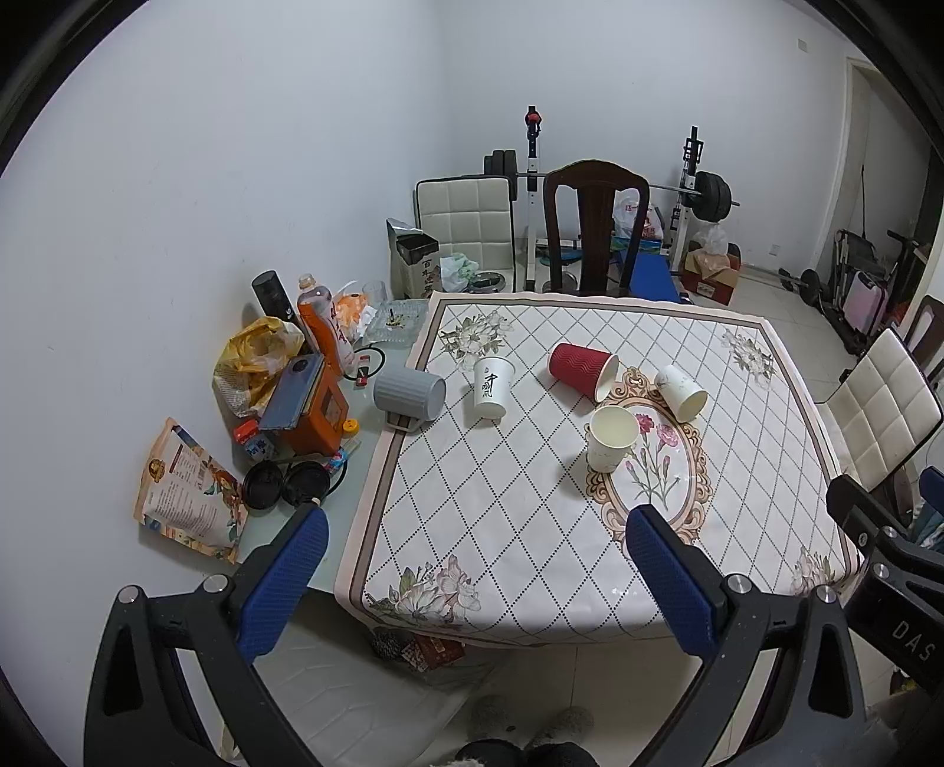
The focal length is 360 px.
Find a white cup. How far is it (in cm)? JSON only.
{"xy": [682, 393], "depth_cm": 54.7}
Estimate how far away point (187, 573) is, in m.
0.412
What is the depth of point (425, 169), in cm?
146.9
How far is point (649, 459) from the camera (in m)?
0.541
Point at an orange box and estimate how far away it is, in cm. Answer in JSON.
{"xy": [307, 413], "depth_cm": 51.7}
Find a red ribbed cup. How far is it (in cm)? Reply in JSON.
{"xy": [582, 370], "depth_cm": 59.6}
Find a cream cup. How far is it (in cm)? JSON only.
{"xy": [611, 438], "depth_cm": 47.9}
